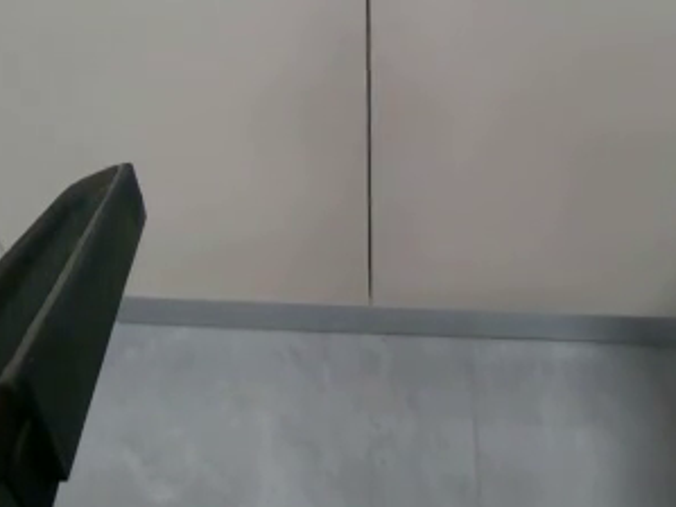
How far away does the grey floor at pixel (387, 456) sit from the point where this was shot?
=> 81.5 cm
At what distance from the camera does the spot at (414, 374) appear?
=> 88.9 cm
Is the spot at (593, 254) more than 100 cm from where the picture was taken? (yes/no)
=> No
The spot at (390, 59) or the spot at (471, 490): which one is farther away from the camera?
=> The spot at (471, 490)
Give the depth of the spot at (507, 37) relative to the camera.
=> 57.6 cm
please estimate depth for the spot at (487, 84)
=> 61.0 cm
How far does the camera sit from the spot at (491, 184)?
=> 68.5 cm
